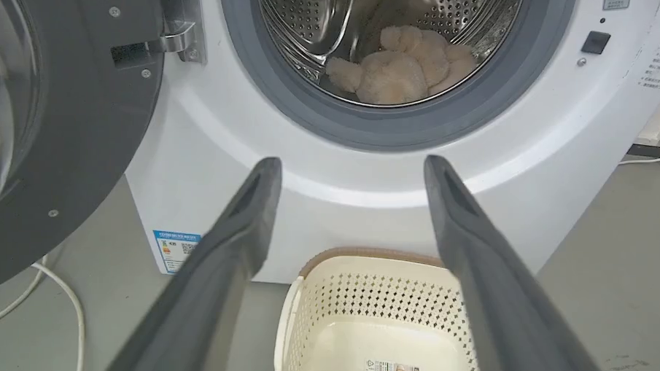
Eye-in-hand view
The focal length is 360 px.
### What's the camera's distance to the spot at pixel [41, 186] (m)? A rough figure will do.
0.32

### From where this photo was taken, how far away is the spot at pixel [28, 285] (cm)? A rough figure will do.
62

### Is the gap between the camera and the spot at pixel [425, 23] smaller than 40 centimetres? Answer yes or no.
No.

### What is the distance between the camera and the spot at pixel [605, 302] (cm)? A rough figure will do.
66

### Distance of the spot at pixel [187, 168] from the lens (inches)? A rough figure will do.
18

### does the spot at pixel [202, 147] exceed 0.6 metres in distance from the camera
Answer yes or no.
No.

